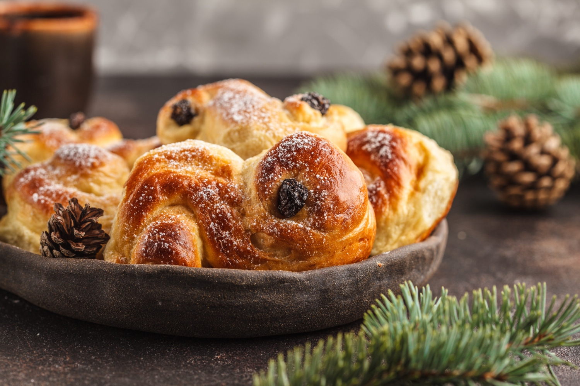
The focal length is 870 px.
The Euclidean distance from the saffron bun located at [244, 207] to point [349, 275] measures 4 cm.
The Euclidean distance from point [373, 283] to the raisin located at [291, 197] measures 4 cm.
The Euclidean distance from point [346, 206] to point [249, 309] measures 5 cm.
